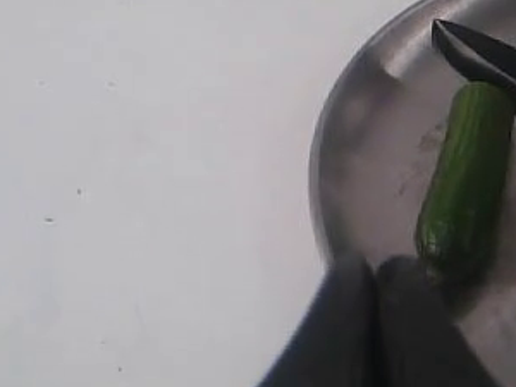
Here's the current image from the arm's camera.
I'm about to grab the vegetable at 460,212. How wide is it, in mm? 25 millimeters
